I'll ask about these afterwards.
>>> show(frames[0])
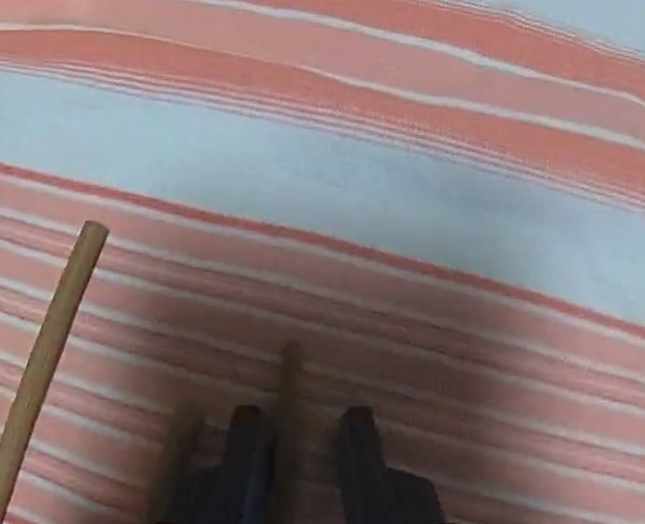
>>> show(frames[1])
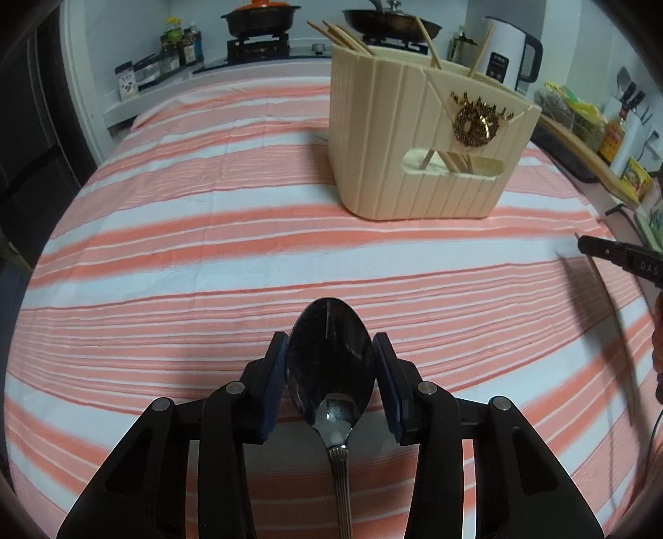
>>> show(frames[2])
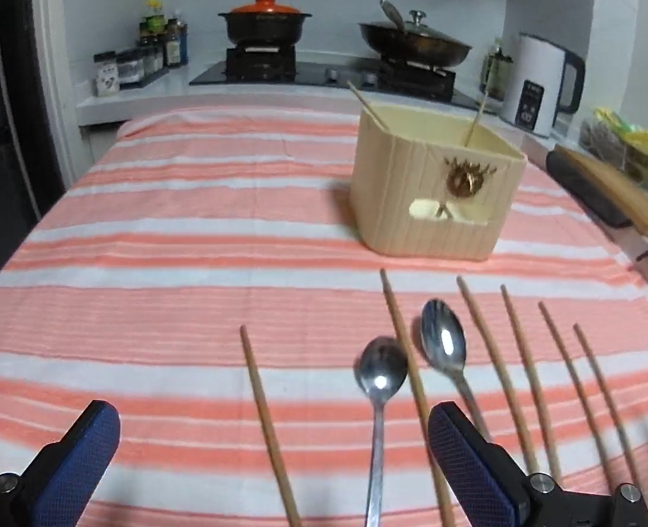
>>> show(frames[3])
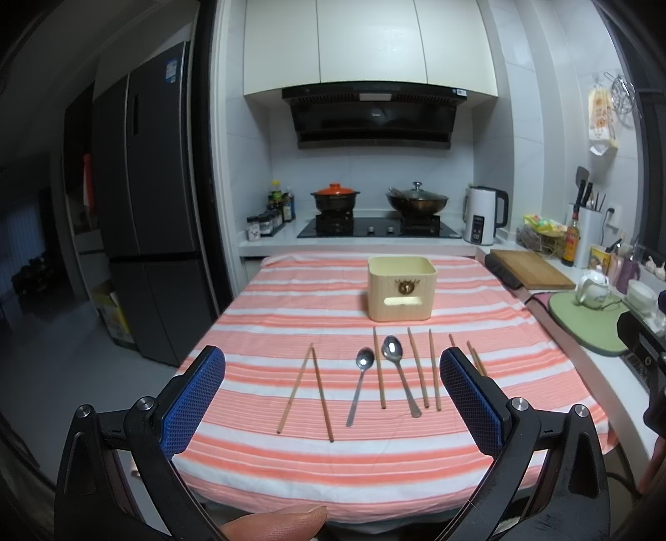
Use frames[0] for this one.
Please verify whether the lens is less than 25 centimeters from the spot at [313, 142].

Yes

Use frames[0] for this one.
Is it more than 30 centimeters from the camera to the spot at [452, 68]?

No

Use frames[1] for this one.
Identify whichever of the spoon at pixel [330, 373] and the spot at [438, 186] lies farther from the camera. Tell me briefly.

The spot at [438, 186] is more distant.

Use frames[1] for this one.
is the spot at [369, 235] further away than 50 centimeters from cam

No

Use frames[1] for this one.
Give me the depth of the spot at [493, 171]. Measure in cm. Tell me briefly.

Roughly 16.5 centimeters.

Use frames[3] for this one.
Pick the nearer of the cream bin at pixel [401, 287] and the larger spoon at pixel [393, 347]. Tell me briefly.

The larger spoon is closer.

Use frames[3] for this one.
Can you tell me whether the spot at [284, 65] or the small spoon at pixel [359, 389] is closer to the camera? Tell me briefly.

I'd say the small spoon at pixel [359, 389].

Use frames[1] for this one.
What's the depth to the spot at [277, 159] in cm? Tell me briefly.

It's about 24.5 centimeters away.

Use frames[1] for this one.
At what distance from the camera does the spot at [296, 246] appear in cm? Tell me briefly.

Roughly 17.9 centimeters from the viewpoint.

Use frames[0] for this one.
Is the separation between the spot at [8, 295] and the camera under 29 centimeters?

Yes

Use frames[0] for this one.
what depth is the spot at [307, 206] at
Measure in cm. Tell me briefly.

Its depth is about 13.7 centimeters.

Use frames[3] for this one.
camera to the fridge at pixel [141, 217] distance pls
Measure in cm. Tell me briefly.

Maybe 102.6 centimeters.

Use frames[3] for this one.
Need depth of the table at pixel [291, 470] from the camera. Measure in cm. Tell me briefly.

The depth is 27.2 centimeters.

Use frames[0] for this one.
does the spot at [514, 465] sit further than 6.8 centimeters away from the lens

Yes

